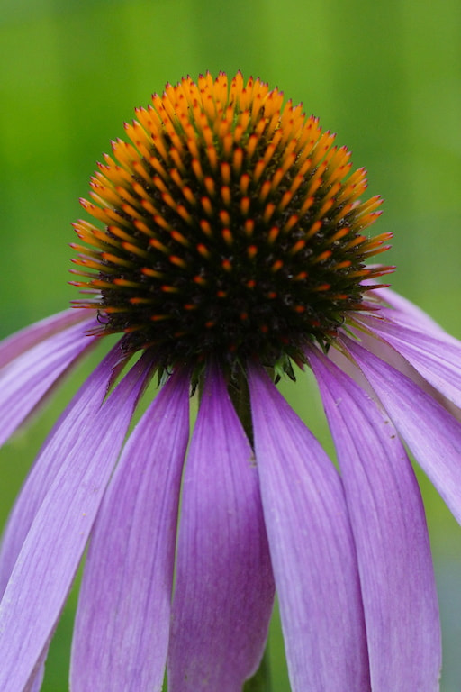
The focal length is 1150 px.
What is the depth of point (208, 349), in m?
0.128
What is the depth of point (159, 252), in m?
0.133
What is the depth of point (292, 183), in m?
0.136
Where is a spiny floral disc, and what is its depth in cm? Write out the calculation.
Pixel: (227, 227)
Opposite edges: (78, 232), (389, 235)
Size in pixels = √((389 - 78)² + (235 - 232)²) = 311 px
True size ≈ 3.6 cm
Distance from the camera = focal length × true size / size in pixels = 1150 × 3.6 / 311 = 13.3 cm
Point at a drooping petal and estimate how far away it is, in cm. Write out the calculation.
Pixel: (384, 538)
Opposite edges: (317, 351), (420, 689)
Size in pixels = √((420 - 317)² + (689 - 351)²) = 353 px
True size ≈ 3.5 cm
Distance from the camera = focal length × true size / size in pixels = 1150 × 3.5 / 353 = 11.4 cm
